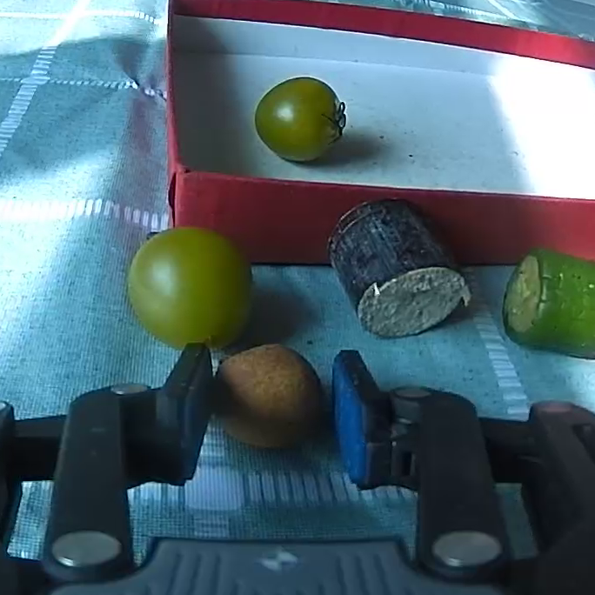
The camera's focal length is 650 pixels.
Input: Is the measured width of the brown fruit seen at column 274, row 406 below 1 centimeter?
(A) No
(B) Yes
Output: A
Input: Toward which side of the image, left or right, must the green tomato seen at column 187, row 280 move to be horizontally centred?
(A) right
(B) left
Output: A
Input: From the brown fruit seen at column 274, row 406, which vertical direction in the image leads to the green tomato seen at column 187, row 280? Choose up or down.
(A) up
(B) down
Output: A
